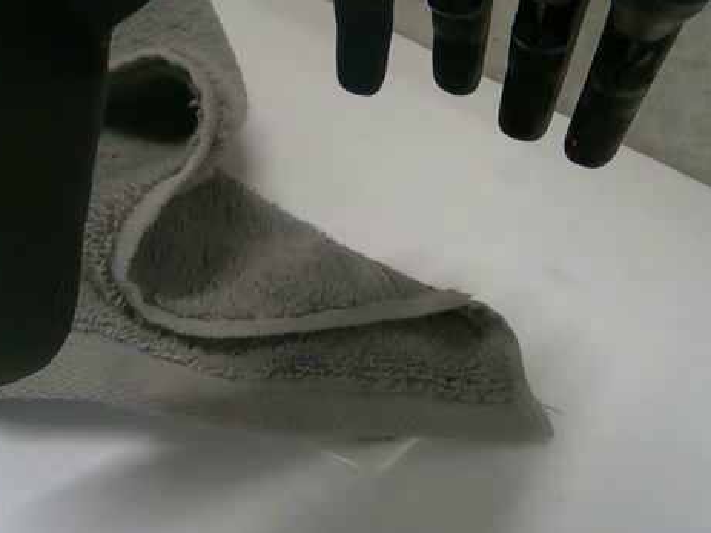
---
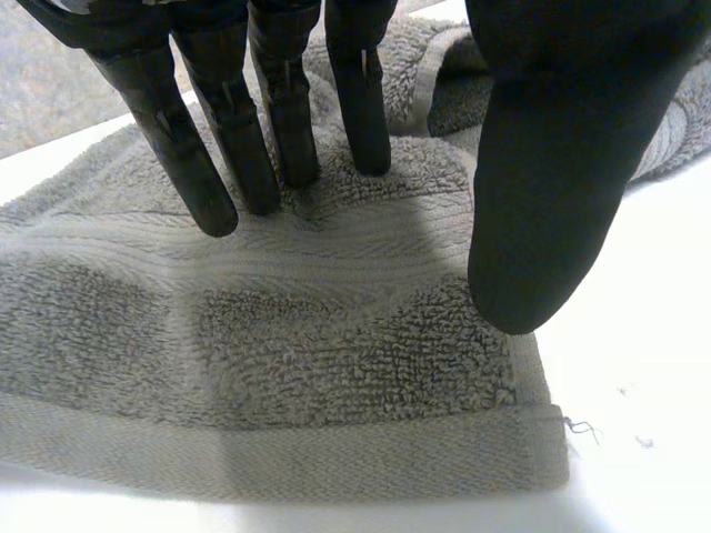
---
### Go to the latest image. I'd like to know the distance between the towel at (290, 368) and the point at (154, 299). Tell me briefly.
Just about 6.4 cm.

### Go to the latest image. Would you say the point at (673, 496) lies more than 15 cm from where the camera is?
nope

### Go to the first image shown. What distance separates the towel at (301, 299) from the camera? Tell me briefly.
20.3 cm.

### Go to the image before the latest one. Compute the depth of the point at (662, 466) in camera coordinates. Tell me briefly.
It's roughly 21.0 cm from the lens.

